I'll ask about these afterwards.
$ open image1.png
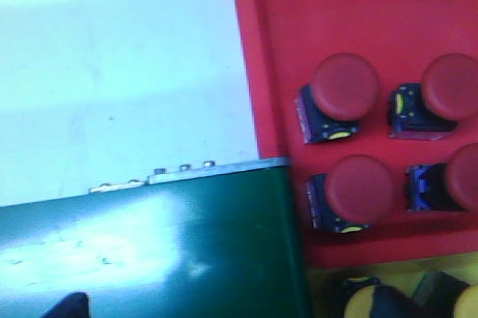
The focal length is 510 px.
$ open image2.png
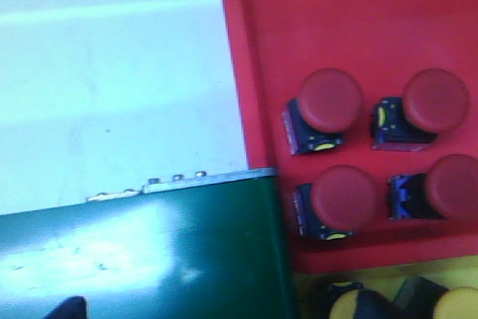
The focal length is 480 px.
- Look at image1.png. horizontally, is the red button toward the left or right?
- Right
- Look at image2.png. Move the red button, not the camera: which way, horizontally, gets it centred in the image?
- Left
